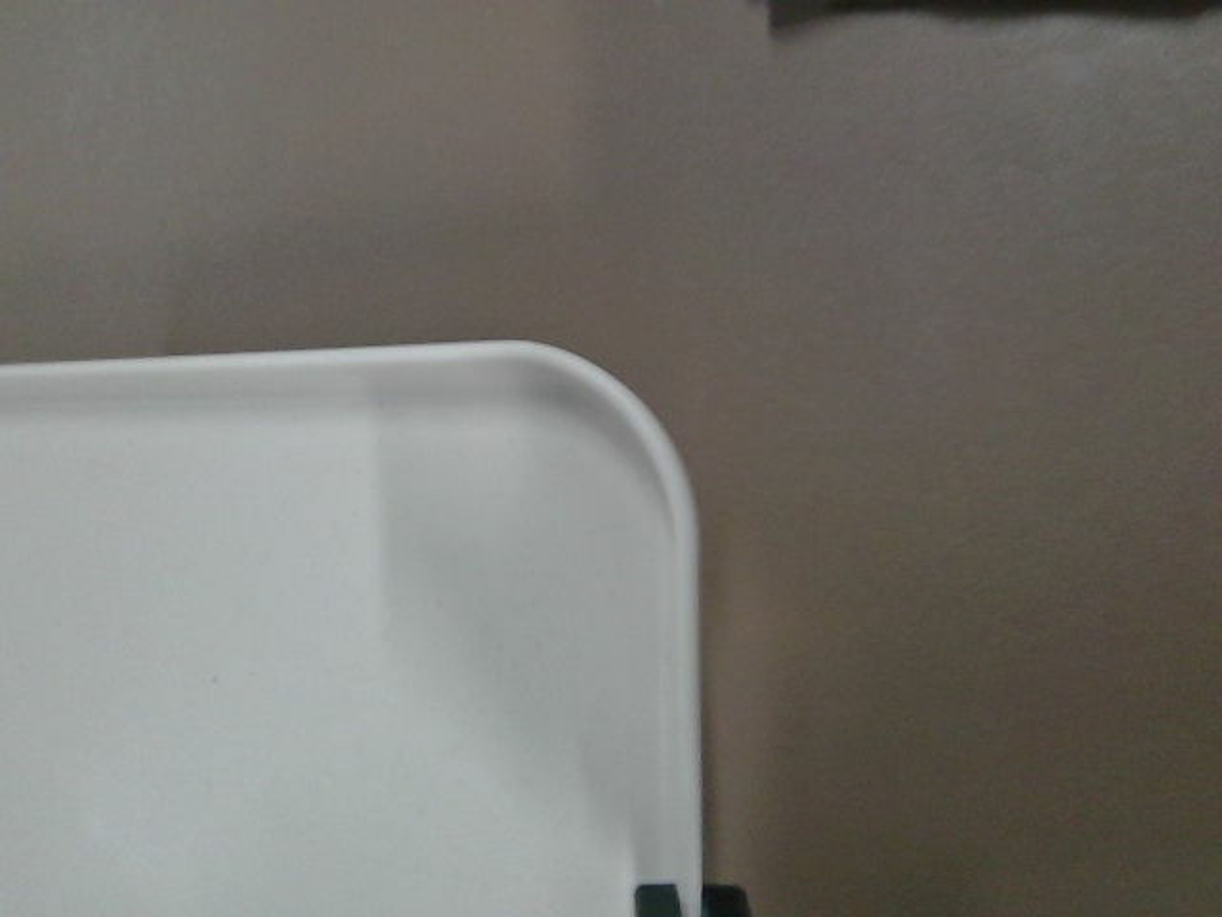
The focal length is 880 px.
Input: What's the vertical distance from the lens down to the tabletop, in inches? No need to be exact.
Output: 9 in
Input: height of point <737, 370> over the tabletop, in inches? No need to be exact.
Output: 0 in
